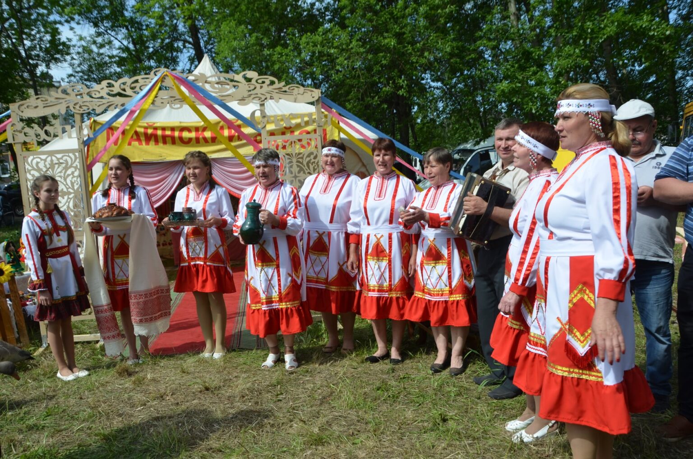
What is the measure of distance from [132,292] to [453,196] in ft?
9.10

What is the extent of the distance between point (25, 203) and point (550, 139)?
453 centimetres

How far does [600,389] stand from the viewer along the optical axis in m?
1.91

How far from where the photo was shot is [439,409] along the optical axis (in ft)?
11.0

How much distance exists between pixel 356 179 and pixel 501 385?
6.43ft

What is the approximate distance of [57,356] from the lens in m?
4.27

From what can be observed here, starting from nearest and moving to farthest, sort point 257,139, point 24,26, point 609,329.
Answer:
point 609,329, point 257,139, point 24,26

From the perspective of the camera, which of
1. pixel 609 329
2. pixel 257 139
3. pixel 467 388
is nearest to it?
pixel 609 329

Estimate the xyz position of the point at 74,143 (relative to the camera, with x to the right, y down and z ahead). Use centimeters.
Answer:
(-476, -151, 919)

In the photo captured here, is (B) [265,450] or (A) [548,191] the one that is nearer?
(A) [548,191]

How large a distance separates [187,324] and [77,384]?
1.86 meters

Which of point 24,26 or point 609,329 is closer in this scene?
point 609,329

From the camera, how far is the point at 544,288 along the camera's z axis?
215 centimetres

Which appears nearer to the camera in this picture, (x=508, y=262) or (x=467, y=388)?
(x=508, y=262)

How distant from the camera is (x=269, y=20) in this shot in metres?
16.5

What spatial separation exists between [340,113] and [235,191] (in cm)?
373

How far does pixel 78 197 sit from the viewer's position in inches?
194

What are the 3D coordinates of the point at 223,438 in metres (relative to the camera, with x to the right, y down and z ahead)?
(-0.73, 1.24, 3.12)

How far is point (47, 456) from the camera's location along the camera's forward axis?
3.01 metres

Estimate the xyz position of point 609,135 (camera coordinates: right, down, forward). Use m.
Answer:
(1.02, -0.37, 2.03)

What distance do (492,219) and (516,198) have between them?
1.01 feet

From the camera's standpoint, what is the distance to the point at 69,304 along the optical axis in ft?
13.9

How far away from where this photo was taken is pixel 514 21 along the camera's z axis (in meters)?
12.9
